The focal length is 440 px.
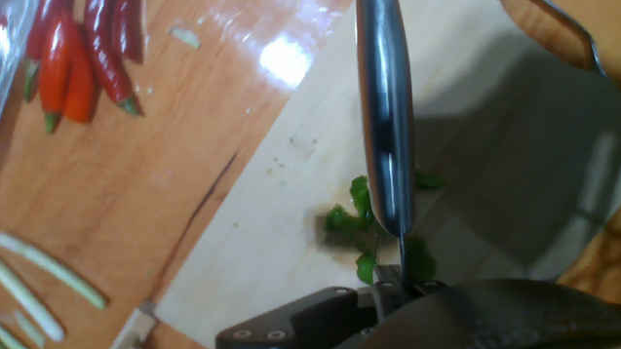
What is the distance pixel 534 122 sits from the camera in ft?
1.01

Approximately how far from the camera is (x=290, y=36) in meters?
0.32

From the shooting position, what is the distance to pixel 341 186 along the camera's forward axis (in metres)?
0.32

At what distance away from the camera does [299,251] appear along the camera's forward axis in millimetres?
335

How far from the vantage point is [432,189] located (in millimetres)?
322

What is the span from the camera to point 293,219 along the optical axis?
1.084 ft

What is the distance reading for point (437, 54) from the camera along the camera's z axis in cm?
30.3

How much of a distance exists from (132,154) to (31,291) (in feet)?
0.49

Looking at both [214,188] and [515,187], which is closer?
[515,187]

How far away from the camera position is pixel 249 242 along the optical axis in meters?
0.34

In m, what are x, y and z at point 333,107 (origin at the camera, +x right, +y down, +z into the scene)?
(0.017, -0.048, 0.313)

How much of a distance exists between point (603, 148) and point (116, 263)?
380 millimetres

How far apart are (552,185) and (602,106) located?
0.209ft

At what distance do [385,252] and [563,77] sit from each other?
175 mm

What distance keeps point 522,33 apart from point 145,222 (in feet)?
1.02

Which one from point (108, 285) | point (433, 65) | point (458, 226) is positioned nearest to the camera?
point (433, 65)

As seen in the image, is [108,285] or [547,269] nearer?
[547,269]

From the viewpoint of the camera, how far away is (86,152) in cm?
34.6

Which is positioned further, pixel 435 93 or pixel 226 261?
pixel 226 261

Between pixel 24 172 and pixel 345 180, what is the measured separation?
9.90 inches

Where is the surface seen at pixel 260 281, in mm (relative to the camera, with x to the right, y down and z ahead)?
(-38, 83, 341)

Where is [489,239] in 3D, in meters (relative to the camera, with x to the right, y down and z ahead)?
(0.134, 0.048, 0.327)

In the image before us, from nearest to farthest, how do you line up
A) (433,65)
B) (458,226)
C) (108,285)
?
(433,65), (458,226), (108,285)
